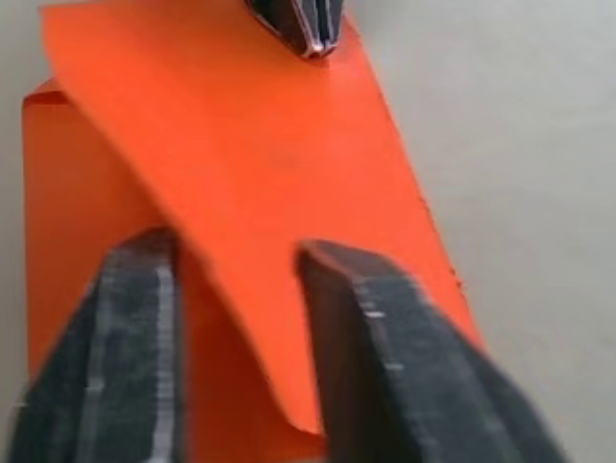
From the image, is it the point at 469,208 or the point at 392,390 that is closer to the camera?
the point at 392,390

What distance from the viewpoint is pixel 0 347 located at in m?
0.130

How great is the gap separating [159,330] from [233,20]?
0.115 m

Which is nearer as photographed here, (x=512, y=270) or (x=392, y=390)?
(x=392, y=390)

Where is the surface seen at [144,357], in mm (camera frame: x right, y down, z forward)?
(-15, 11, 69)

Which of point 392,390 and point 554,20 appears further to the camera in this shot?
point 554,20

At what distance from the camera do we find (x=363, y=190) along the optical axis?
150 millimetres

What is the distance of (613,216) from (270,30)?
0.081 metres

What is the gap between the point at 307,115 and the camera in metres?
0.159

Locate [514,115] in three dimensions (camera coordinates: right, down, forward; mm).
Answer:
(44, -26, 172)

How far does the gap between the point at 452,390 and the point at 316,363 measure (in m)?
0.023

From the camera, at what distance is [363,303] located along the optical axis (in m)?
0.079

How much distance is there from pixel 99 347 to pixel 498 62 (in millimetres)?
137

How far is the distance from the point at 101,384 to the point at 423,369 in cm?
2.9

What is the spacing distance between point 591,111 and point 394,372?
0.406 feet

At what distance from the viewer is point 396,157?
16.0 centimetres

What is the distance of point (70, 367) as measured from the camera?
2.66 inches

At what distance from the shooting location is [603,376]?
5.60 inches

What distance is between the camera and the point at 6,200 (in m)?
0.146

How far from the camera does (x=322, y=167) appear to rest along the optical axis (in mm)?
150

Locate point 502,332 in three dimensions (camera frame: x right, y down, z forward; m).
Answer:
(0.034, 0.018, 0.144)
